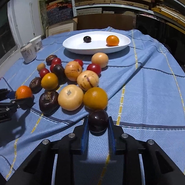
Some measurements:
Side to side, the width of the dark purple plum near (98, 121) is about 2.7 cm.
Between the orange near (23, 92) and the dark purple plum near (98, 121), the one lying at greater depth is the orange.
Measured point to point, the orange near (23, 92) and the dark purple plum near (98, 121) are 16.1 cm apart.
